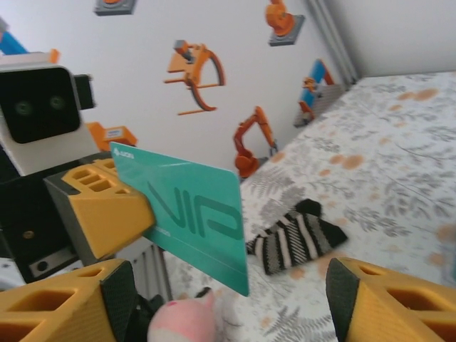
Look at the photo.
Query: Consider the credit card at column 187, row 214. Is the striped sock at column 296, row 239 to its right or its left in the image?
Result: Right
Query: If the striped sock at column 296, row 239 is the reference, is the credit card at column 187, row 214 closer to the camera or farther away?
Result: Closer
